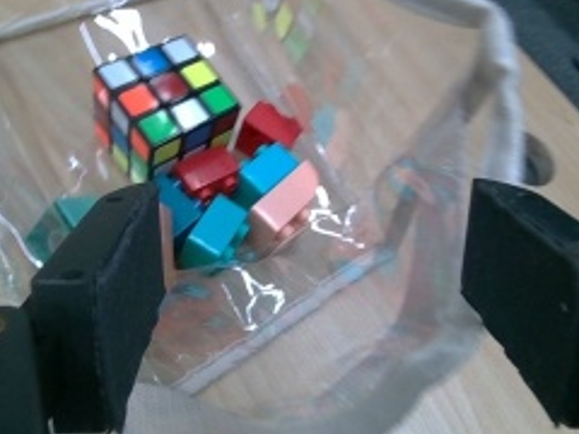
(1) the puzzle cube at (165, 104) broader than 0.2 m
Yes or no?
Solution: no
